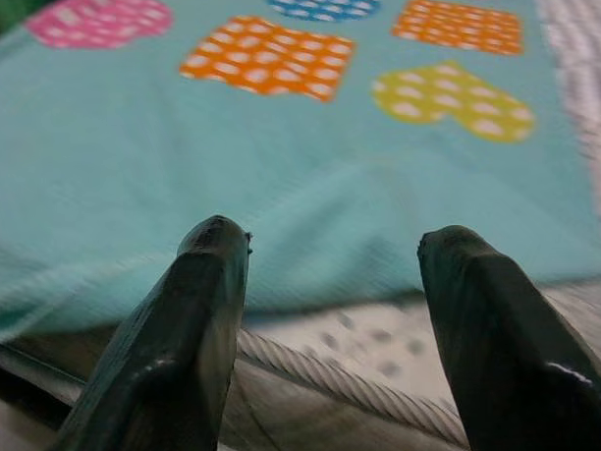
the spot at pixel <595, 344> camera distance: 19 cm
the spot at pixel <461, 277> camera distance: 8 cm
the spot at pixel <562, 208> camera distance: 25 cm
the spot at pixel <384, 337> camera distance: 18 cm
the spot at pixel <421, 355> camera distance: 18 cm
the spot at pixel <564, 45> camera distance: 44 cm
